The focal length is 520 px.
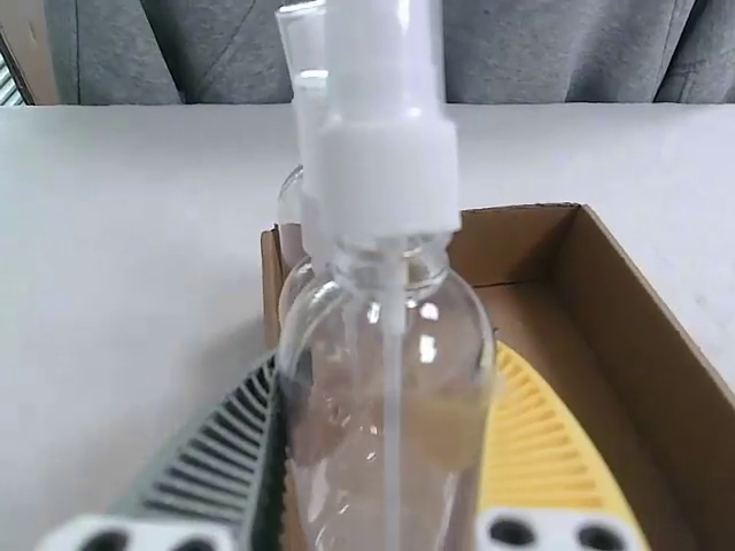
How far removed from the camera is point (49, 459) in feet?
0.787

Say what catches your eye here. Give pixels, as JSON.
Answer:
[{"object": "clear bottle", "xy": [379, 379]}]

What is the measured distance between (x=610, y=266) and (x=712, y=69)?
13.05 inches

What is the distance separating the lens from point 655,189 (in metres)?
0.397

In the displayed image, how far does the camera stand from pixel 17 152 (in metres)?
0.454

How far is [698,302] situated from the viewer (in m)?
0.309

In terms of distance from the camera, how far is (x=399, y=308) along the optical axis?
97 millimetres

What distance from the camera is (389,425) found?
102 mm

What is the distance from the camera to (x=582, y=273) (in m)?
0.291

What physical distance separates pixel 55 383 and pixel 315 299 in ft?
0.757

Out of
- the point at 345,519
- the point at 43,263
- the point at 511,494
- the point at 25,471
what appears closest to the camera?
the point at 511,494

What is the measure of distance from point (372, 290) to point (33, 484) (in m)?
0.221

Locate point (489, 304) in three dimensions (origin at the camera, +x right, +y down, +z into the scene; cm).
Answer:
(7.3, 1.7, 31.4)

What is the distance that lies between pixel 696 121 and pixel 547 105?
5.19 inches

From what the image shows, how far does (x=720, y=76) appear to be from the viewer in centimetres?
47.2

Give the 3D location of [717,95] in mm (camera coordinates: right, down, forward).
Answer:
(327, -171, 487)

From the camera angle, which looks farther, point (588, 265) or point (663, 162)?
point (663, 162)

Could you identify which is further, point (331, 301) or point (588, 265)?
point (588, 265)
